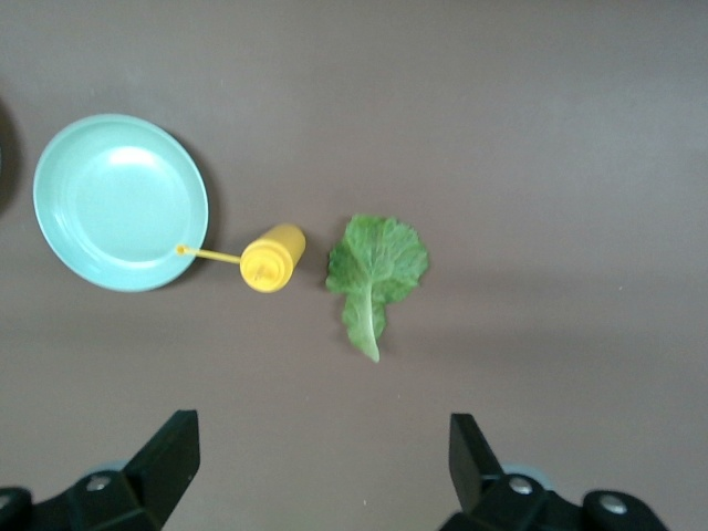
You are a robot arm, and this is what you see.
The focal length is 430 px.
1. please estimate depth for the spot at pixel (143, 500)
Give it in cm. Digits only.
11.2
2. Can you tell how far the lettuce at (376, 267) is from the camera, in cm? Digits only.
50.9
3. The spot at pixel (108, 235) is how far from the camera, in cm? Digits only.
51.3
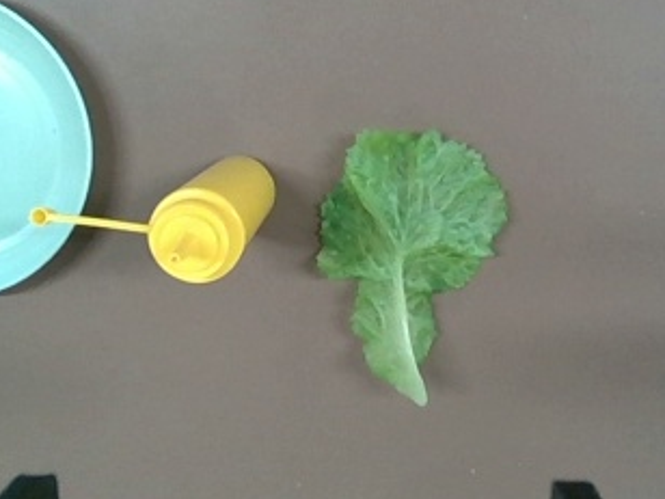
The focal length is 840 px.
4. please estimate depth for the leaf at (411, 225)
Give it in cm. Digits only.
52.7
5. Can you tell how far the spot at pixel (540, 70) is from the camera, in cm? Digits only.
51.9
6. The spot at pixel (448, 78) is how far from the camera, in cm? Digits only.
52.4
